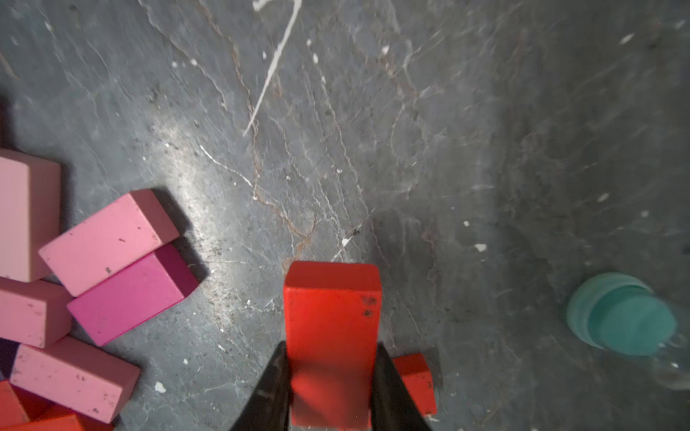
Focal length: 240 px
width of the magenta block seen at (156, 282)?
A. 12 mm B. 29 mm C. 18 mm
B
